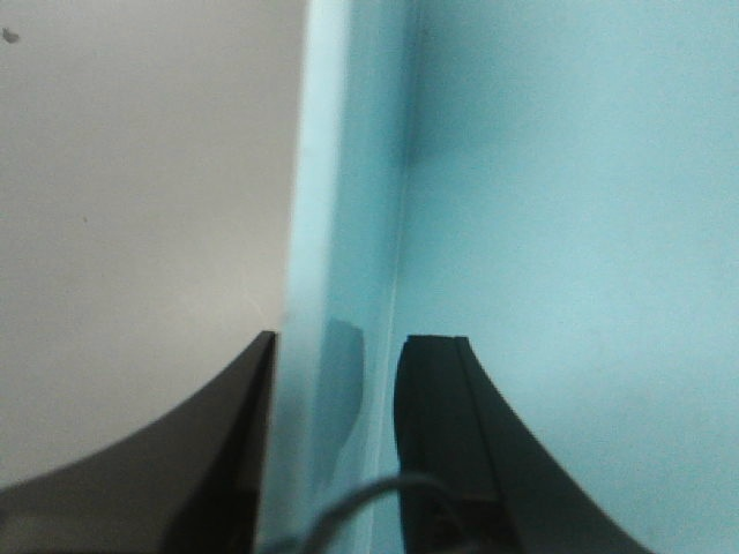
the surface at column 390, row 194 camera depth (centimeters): 19.2
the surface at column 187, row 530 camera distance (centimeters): 6.2
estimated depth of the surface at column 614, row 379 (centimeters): 20.8
